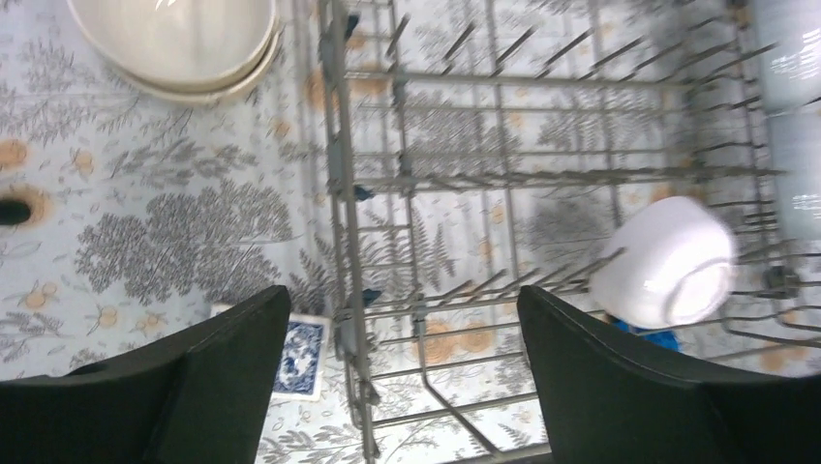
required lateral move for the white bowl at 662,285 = right
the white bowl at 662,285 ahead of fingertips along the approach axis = 0.08m
